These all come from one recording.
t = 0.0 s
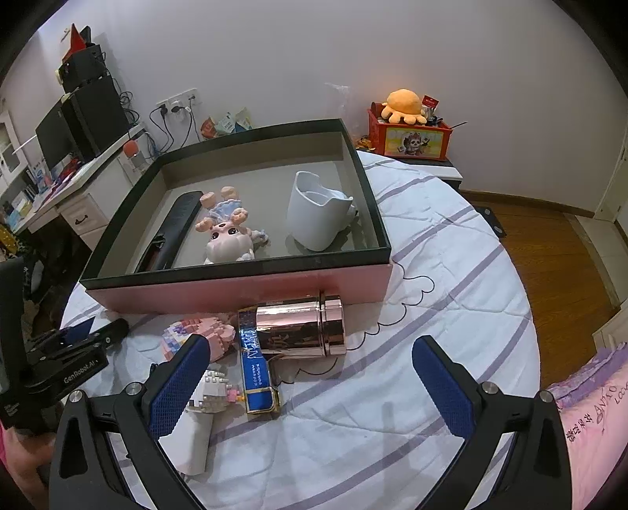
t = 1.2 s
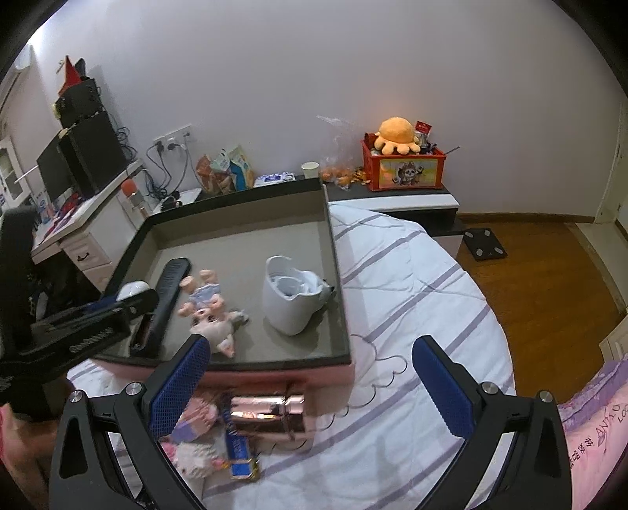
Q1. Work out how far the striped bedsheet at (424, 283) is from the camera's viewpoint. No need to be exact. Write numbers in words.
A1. Twenty-three centimetres.

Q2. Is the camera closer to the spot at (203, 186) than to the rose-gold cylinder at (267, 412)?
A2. No.

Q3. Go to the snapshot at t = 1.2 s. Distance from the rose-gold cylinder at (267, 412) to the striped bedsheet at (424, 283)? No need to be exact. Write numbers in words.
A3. Nineteen centimetres.

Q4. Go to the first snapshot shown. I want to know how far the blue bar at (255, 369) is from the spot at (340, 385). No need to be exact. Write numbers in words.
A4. Six centimetres.

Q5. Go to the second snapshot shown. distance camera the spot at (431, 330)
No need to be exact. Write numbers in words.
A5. Nineteen centimetres.

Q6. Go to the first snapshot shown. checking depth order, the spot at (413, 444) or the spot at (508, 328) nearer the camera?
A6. The spot at (413, 444).

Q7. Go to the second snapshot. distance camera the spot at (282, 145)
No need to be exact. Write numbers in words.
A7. One hundred centimetres.

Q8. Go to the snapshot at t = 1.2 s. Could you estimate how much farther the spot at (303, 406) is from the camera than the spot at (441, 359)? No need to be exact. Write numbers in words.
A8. Six centimetres.

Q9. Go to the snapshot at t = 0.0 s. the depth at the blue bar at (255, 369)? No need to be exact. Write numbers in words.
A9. Fifteen centimetres.

